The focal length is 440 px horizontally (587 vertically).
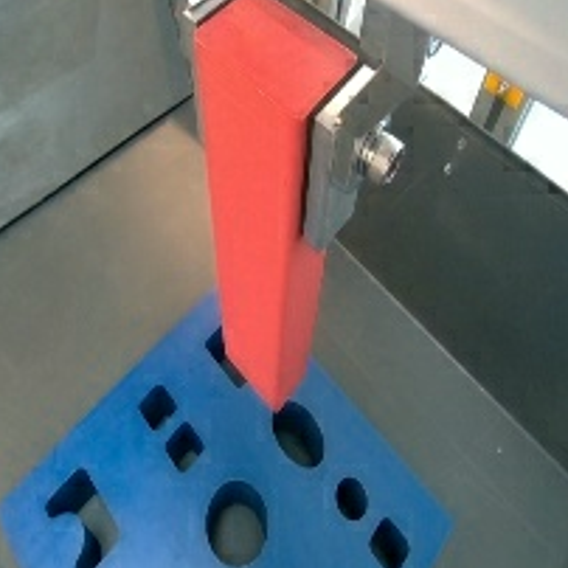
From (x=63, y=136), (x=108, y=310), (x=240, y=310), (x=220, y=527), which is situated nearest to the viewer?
(x=240, y=310)

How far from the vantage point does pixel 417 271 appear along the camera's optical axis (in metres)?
0.43

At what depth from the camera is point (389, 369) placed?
16.61 inches

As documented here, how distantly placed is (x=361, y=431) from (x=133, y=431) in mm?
171

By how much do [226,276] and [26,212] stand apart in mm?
389

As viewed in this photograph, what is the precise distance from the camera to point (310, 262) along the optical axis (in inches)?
6.16

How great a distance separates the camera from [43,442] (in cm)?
35.8

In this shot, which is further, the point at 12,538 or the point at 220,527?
the point at 220,527

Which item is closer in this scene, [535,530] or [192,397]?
[192,397]

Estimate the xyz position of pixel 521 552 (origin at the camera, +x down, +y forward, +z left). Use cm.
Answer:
(15.7, 36.3, -18.5)

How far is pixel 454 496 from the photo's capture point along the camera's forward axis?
37.7 cm

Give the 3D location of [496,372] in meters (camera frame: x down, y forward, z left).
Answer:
(0.059, 0.408, -0.188)

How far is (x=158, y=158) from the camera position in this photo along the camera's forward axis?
514 mm

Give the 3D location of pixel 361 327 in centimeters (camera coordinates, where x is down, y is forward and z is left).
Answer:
(3.2, 43.9, -7.5)

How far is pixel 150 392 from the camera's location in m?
0.34

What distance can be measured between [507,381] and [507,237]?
4.08 inches

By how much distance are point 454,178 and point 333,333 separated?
0.15m

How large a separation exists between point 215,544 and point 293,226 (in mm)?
266

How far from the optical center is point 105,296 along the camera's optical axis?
425 millimetres

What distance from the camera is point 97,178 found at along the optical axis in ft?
1.61

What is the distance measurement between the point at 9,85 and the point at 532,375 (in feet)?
1.80

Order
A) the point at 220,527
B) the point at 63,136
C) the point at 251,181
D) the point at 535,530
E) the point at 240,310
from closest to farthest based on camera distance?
the point at 251,181 → the point at 240,310 → the point at 220,527 → the point at 535,530 → the point at 63,136

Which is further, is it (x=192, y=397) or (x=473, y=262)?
(x=473, y=262)
